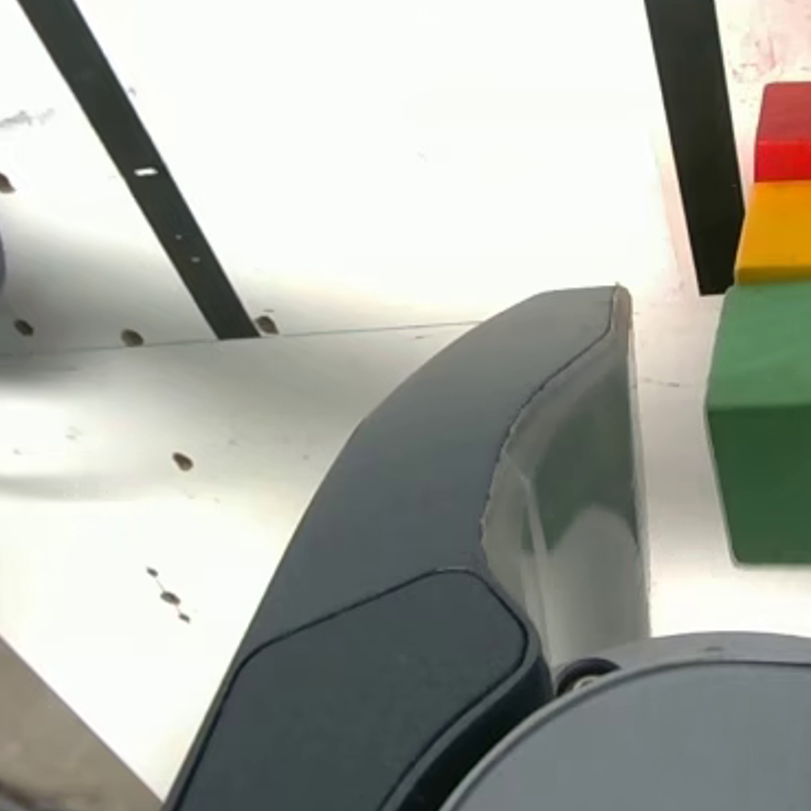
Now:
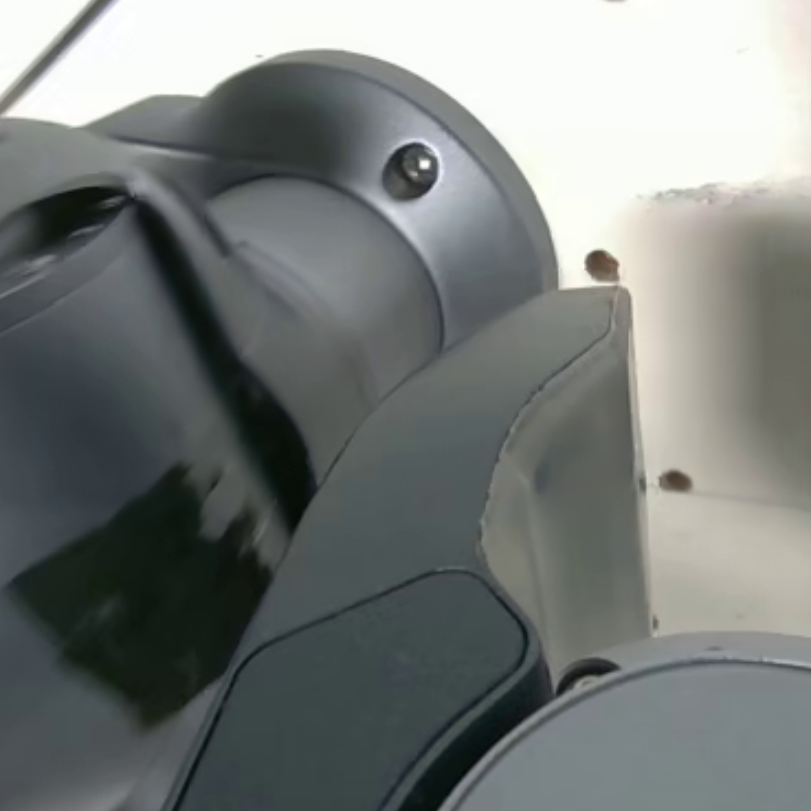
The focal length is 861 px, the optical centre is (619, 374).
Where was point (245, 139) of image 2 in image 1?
out of view
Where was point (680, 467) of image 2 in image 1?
[127, 325]
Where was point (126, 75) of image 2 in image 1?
out of view
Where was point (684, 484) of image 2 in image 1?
[138, 339]
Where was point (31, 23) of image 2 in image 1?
out of view
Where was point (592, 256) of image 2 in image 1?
out of view
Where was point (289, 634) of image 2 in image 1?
on the gripper
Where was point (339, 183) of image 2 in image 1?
out of view
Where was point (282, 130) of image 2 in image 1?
out of view
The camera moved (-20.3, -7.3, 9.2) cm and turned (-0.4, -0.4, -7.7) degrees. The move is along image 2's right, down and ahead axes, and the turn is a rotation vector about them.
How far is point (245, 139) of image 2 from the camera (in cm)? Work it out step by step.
Match in image 1: out of view, so can't triangulate
Depth ≈ 19.4 cm
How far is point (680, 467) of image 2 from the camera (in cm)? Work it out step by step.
Match in image 1: (127, 325)
Lens distortion: small
Corrected for the turn = (127, 325) rotated by (0.4, 0.4, 7.7) degrees = (146, 254)
Disparity in x = 146 − 680 = -534 px
Pixels from centre = 146 − 619 = -473 px
Depth = (focal length × move right − pixels from centre × move ahead) / disparity = (861 × (-20.3) − (-473) × 9.2) / (-534) = (-17478.3 − (-4351.6)) / (-534) = -13126.7 / (-534) = 24.6 cm
